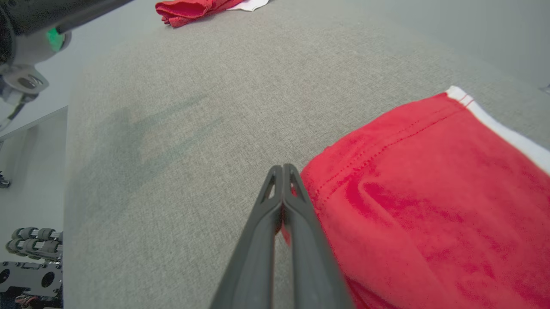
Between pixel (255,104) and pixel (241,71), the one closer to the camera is pixel (255,104).
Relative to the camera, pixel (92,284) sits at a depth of 15 cm.
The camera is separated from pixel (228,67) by 26 cm.
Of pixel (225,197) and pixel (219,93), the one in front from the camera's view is pixel (225,197).
